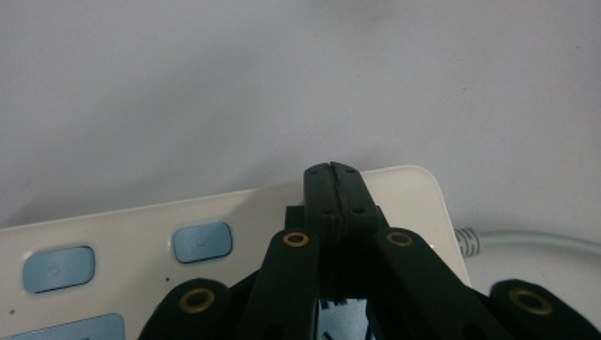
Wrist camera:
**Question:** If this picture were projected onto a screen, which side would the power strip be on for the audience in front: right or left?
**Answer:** left

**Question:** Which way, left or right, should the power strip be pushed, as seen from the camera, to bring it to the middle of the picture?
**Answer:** right

